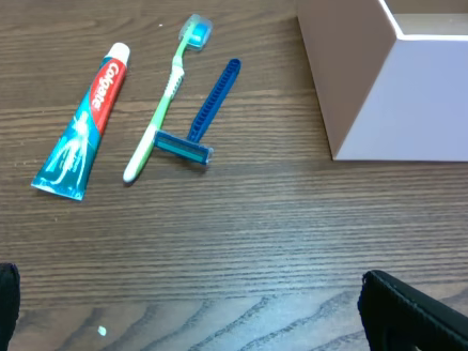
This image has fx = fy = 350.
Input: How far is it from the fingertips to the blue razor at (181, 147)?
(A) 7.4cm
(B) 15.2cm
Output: (B)
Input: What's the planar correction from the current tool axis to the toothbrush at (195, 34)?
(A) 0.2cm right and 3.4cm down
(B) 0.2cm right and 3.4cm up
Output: (B)
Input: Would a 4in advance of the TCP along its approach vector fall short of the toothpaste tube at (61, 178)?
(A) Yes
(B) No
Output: (A)
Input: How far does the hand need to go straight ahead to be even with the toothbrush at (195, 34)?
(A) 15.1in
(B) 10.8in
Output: (B)
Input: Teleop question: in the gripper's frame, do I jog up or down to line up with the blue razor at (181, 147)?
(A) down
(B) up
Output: (A)
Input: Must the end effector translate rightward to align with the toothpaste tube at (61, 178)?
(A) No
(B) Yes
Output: (A)
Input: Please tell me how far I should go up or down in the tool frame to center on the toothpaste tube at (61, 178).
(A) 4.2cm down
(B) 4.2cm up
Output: (A)
